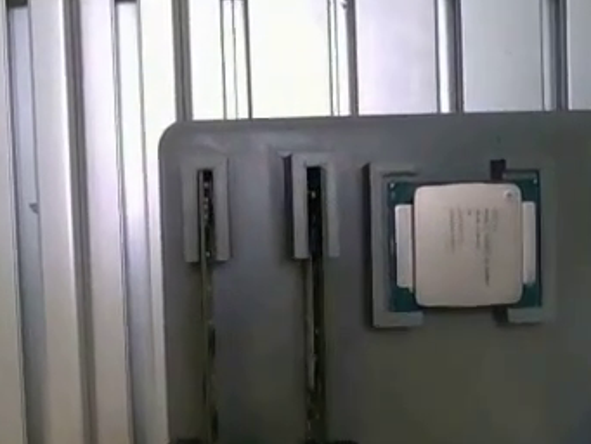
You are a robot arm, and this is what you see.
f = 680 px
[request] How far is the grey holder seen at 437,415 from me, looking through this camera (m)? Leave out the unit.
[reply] 0.254
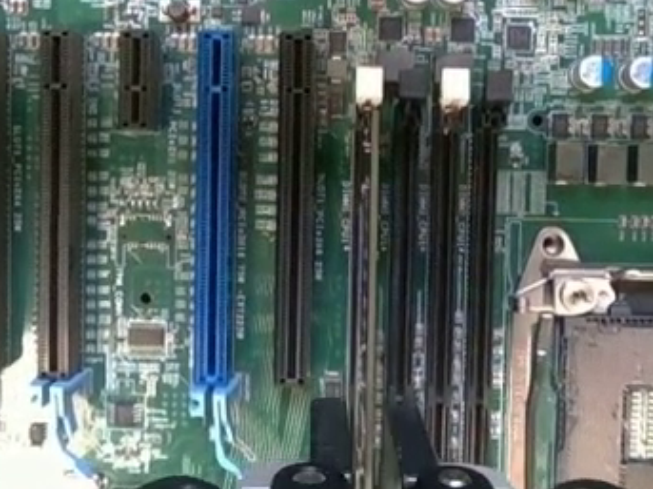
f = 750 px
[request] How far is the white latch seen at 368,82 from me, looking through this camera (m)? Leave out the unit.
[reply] 0.178
